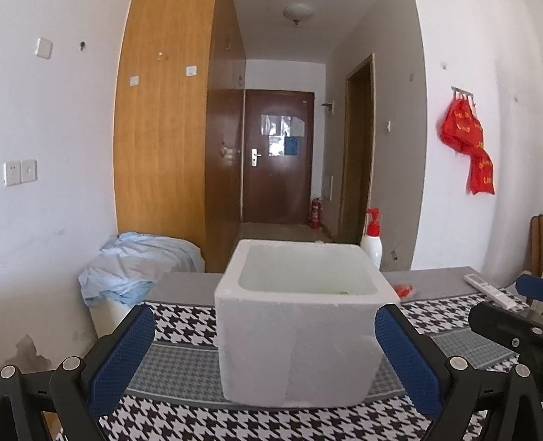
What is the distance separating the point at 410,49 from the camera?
1.315 m

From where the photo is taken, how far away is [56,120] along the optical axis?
2.680ft

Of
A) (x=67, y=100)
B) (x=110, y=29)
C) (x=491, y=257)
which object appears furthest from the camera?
(x=491, y=257)

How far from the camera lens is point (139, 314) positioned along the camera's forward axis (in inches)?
3.64

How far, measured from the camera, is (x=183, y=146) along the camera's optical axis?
1390mm

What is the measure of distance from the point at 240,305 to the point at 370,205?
2149mm

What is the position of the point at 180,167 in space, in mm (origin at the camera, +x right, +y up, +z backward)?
(-508, 300, -1417)

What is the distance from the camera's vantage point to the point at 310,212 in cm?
399.0

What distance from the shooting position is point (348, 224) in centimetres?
297.3

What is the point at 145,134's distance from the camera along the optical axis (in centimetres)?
135.9

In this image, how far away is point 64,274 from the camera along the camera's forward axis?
0.943 meters

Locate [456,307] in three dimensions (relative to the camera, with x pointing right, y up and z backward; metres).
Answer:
(0.419, -0.192, -0.472)

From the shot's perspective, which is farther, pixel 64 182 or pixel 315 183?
pixel 315 183

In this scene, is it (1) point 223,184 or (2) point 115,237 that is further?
(1) point 223,184

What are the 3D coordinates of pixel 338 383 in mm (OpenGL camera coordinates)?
(77, -183, -253)

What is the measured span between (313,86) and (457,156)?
2.867 meters

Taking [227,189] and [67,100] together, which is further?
[227,189]

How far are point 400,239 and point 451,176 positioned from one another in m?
0.548

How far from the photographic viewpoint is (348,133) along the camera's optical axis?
2732mm

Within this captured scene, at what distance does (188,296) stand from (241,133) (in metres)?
3.248

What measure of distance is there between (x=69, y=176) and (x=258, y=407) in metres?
1.251

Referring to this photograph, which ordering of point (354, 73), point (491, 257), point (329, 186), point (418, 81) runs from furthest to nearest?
point (329, 186) → point (354, 73) → point (491, 257) → point (418, 81)

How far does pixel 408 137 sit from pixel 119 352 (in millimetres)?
1823
